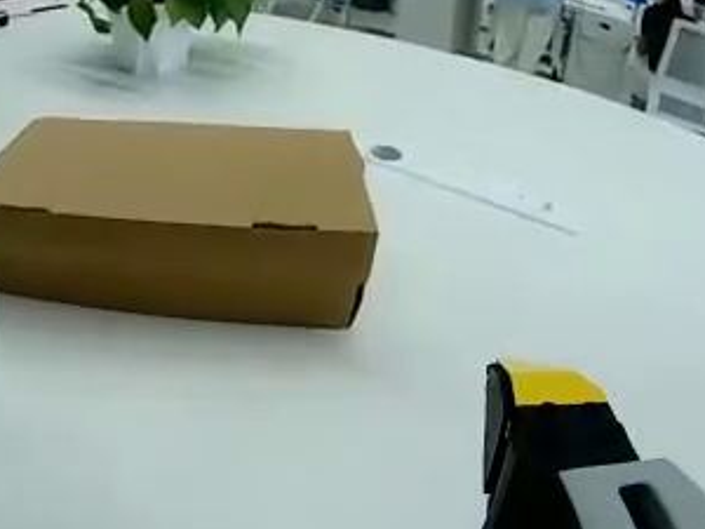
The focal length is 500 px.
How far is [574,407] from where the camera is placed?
95mm

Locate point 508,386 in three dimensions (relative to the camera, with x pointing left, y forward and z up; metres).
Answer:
(-0.037, 0.108, -0.028)

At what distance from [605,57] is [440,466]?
9.606ft

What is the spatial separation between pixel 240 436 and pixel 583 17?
300.9 centimetres

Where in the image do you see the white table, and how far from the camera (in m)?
(217, 471), 0.267 m

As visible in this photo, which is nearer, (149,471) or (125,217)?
(149,471)

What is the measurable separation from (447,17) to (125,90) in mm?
2752

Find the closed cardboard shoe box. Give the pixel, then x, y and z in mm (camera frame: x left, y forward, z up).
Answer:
(172, 219), at (112, 294, 27)

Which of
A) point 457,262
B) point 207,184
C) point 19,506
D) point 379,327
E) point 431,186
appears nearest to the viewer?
point 19,506

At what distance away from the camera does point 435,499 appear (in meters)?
0.28

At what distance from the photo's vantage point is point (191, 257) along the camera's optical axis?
312mm

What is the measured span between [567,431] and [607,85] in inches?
121.17

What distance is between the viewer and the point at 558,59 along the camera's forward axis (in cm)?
269.2

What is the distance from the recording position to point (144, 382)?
0.30 m

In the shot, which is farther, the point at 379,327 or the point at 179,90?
the point at 179,90

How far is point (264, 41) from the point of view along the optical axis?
37.93 inches

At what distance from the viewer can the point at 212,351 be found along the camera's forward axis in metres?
0.34

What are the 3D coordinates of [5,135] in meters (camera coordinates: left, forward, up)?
(0.452, 0.520, 0.159)

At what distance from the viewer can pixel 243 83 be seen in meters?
0.75
